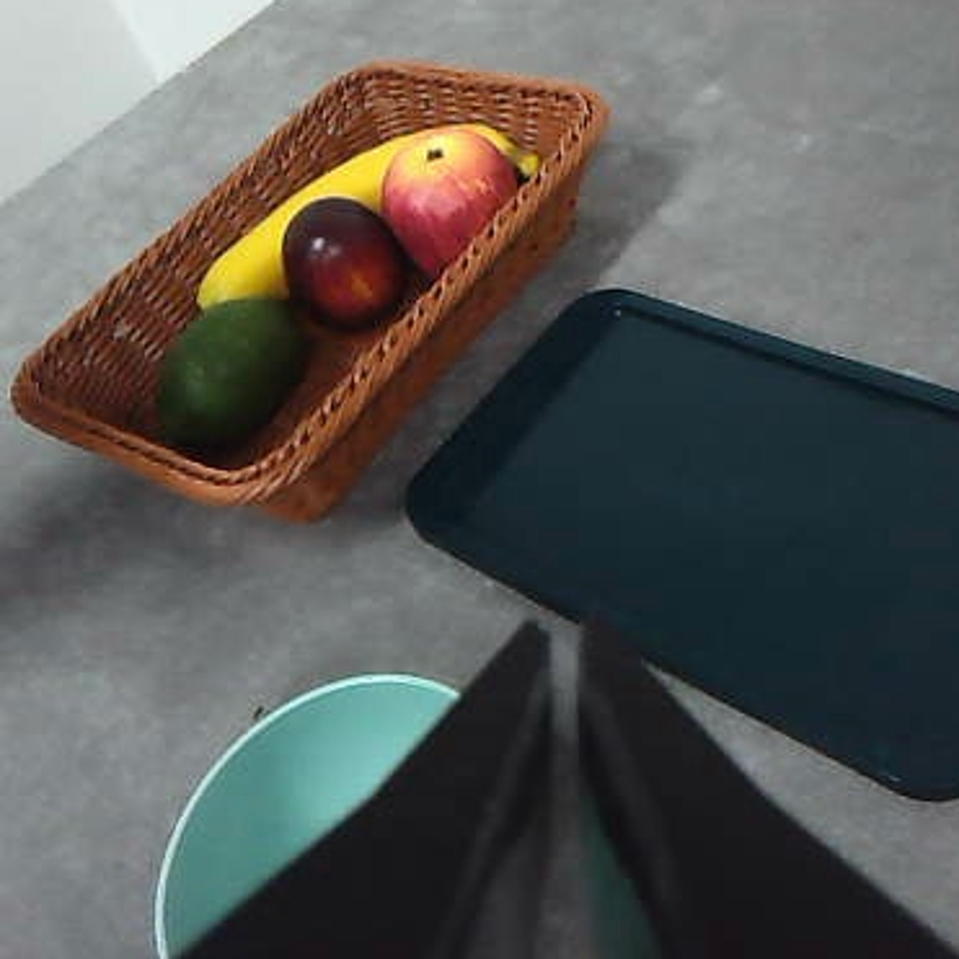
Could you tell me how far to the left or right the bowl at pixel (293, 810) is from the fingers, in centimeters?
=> With respect to the gripper tips, the lateral displacement of the bowl at pixel (293, 810) is 9.2 centimeters left.
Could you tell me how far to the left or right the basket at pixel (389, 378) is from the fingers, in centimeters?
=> With respect to the gripper tips, the lateral displacement of the basket at pixel (389, 378) is 7.4 centimeters left.
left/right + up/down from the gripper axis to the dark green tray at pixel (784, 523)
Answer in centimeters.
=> In the tool frame, pointing the fingers straight at the dark green tray at pixel (784, 523) calls for a shift of 8.9 centimeters right and 14.9 centimeters down.
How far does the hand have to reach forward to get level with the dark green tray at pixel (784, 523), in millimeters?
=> The forward offset of the dark green tray at pixel (784, 523) from the gripper's fingertips along the approach axis is 306 millimeters.
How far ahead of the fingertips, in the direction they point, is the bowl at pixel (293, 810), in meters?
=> Along the gripper's pointing direction, the bowl at pixel (293, 810) lies ahead of the fingertips by 0.220 meters.
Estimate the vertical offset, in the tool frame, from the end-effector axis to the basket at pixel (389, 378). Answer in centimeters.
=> In the gripper's own frame, the vertical correction needed to align with the basket at pixel (389, 378) is 11.1 centimeters down.
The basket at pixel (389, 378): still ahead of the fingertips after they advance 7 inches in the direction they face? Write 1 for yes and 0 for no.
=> 1
